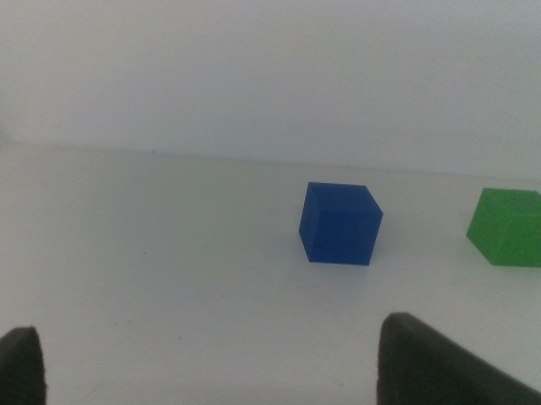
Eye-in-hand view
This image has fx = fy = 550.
Input: Imagine looking back at the camera from the far side of the scene. Would the green cube at (519, 223) be on your right or left compared to the blue cube at (342, 212)?
Output: Left.
Input: Which way, rightward or leftward in the camera's view, must the blue cube at (342, 212) be slid to knock into the green cube at (519, 223)?
Output: Rightward.
